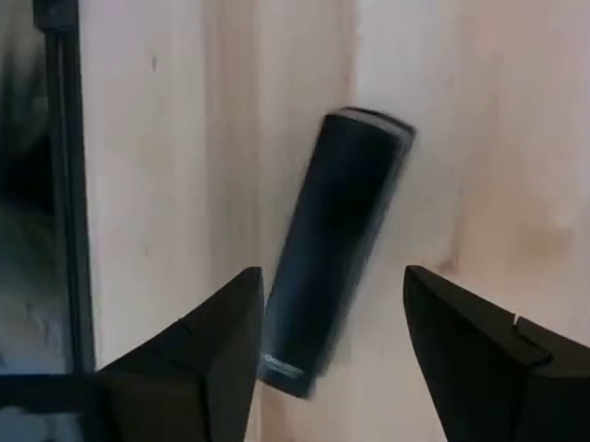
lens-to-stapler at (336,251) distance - 176 millimeters
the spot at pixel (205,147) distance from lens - 197 millimeters
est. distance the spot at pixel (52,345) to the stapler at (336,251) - 176 millimeters
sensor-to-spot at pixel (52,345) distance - 235 millimeters
